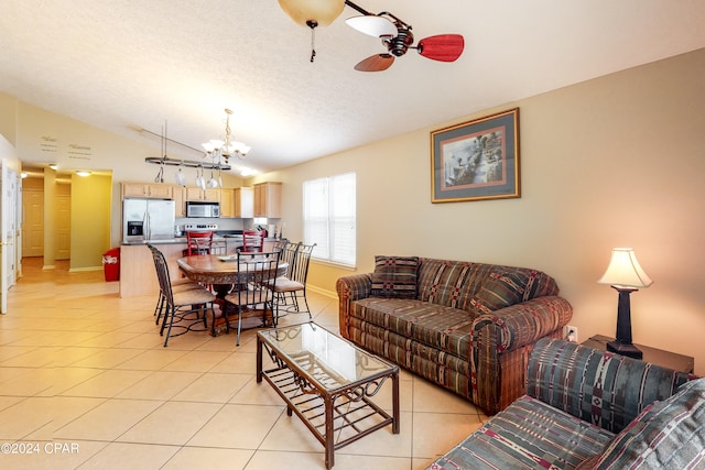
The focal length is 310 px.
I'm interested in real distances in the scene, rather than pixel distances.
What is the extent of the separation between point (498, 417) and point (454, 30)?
2.38m

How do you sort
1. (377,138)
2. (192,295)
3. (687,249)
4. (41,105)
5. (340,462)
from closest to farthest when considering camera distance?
1. (340,462)
2. (687,249)
3. (192,295)
4. (377,138)
5. (41,105)

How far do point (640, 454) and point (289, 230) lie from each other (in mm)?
6143

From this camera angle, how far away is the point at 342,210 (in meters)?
5.07

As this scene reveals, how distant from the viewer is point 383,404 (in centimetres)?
220

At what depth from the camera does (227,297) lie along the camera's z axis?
137 inches

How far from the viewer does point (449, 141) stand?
3.35 m

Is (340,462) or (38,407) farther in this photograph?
(38,407)

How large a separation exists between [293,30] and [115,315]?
4.13 metres

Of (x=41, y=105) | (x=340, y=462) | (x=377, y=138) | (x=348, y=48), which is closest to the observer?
(x=340, y=462)

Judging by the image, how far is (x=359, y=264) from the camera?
15.3 feet

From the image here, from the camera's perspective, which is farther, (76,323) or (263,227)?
(263,227)

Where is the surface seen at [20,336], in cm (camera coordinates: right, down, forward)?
(-358, 109, 340)

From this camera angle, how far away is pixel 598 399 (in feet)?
4.33

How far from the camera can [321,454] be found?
1732 millimetres

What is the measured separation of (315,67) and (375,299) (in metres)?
2.33

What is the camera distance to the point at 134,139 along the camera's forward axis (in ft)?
22.7

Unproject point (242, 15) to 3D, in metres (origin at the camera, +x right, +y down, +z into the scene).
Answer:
(-0.89, -1.77, 2.54)

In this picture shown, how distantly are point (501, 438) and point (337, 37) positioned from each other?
2.80 meters

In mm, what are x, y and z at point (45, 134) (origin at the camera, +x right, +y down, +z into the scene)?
(-6041, -1974, 6199)

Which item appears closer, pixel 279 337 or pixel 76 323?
pixel 279 337

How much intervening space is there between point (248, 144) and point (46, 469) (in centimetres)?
481

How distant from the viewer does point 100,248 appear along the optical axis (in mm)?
7809
